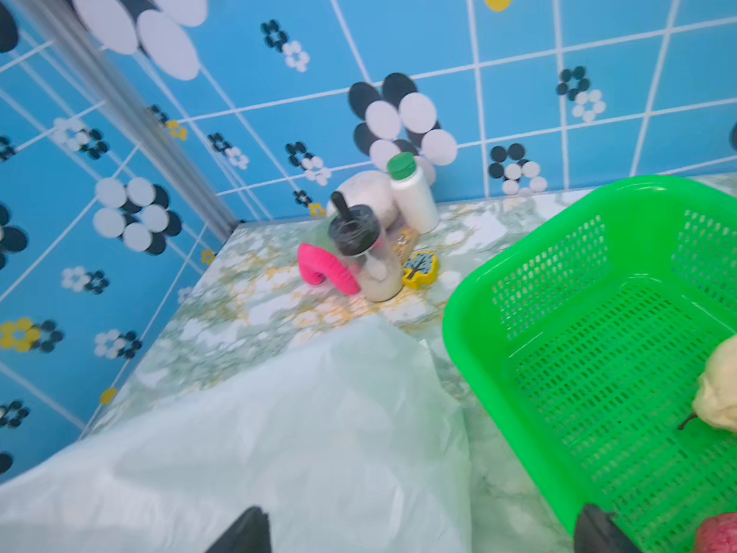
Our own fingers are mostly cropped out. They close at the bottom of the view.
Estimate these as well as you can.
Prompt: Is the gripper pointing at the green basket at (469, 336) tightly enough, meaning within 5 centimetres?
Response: No

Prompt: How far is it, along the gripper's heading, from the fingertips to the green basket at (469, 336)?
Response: 0.264 metres ahead.

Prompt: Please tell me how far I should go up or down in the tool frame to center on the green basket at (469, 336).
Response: Move 0.108 metres down.

